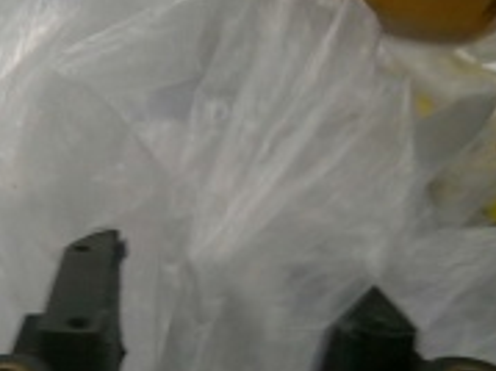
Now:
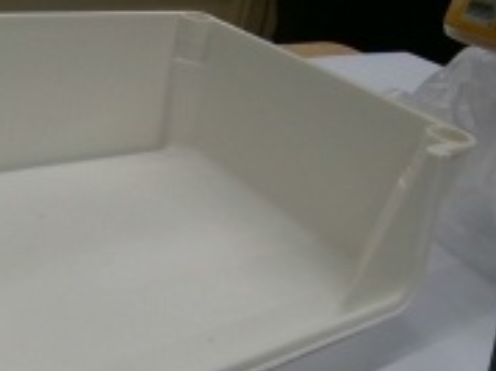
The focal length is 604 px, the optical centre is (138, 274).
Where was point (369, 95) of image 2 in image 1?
out of view
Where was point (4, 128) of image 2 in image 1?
out of view
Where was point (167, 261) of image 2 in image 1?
out of view
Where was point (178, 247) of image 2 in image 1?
out of view
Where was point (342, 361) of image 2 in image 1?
out of view
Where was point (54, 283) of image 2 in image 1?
out of view
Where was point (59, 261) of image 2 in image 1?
out of view
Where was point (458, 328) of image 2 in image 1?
out of view
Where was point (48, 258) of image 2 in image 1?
out of view
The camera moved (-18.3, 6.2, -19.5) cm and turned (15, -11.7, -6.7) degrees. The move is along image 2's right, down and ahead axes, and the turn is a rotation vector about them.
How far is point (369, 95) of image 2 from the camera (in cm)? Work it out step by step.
Same point in image 1: out of view, so can't triangulate
Estimated depth ≈ 26.9 cm
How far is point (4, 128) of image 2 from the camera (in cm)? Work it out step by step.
Same point in image 1: out of view, so can't triangulate
Estimated depth ≈ 32.4 cm
